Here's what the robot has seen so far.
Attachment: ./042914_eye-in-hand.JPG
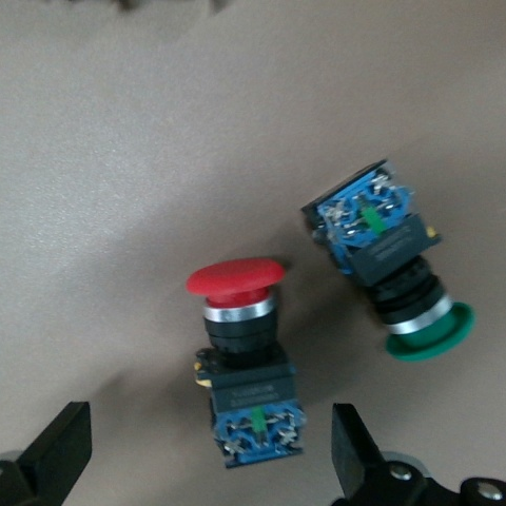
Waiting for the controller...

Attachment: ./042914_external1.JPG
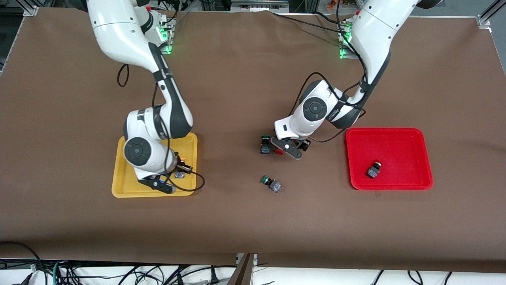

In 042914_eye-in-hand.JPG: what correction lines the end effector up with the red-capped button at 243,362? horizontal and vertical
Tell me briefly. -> Shift it 1.3cm to the right and 2.2cm up.
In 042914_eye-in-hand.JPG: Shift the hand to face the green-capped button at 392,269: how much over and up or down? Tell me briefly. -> Move 6.8cm to the right and 5.9cm up to align with the green-capped button at 392,269.
